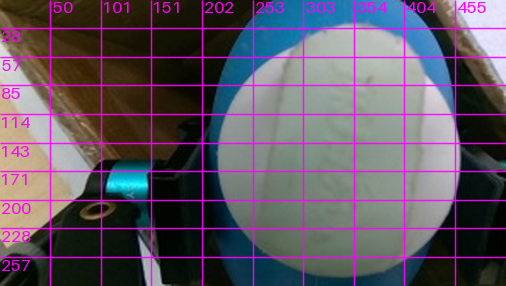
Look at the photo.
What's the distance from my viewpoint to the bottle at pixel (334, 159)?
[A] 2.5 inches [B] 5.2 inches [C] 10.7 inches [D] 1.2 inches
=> A
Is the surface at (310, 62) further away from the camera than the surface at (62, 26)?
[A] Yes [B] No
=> B
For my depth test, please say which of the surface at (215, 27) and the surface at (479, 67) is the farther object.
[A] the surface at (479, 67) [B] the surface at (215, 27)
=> B
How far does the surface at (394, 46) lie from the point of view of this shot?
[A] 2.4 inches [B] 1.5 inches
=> A
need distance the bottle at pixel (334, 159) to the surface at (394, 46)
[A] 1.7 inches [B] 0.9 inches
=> B
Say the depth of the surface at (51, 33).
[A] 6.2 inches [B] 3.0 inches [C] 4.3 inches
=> C
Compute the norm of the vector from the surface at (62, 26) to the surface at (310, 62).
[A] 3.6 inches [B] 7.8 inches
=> A
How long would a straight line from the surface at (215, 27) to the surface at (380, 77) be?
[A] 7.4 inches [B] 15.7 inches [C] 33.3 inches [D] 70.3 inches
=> A
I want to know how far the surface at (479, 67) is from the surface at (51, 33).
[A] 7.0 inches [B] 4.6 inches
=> B
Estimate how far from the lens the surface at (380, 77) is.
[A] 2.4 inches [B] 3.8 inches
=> A
